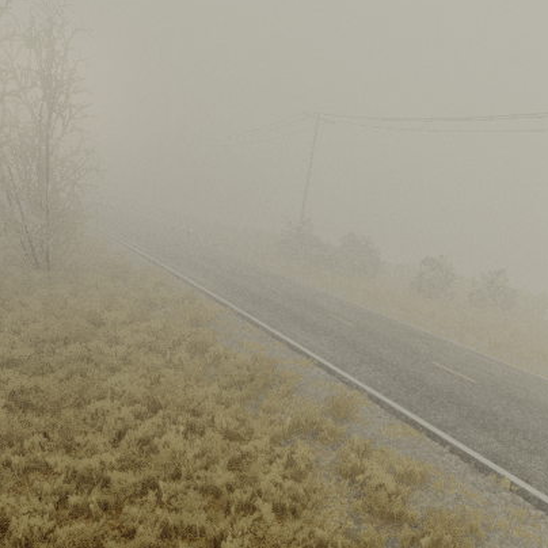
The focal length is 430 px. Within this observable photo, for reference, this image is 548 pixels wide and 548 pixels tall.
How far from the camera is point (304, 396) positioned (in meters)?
10.5

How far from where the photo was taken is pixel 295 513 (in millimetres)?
6545

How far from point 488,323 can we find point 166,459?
19.9 meters

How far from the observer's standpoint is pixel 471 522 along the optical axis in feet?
20.1

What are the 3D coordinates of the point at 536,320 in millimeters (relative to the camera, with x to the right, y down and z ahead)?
(15351, 2745, 23643)

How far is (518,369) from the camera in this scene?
47.3 ft

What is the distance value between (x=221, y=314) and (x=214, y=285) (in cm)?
474

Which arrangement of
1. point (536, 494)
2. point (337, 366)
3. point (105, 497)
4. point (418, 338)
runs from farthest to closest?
1. point (418, 338)
2. point (337, 366)
3. point (536, 494)
4. point (105, 497)

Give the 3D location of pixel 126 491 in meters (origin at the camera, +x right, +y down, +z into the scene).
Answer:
(-2.20, 3.30, 6.44)

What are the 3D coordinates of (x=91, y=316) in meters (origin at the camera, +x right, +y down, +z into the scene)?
(-5.73, 1.48, 14.54)

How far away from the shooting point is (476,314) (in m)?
22.6

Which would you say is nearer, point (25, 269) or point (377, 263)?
point (25, 269)

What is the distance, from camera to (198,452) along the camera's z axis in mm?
7821

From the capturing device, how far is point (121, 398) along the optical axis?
9471mm

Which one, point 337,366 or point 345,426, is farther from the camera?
point 337,366

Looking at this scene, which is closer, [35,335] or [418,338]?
[35,335]

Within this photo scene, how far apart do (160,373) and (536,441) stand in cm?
925

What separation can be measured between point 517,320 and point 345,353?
48.2 feet

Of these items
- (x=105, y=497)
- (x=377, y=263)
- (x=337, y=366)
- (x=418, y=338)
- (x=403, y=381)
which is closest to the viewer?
(x=105, y=497)

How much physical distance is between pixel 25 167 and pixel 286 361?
14.5 meters

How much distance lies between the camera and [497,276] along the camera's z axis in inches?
1010
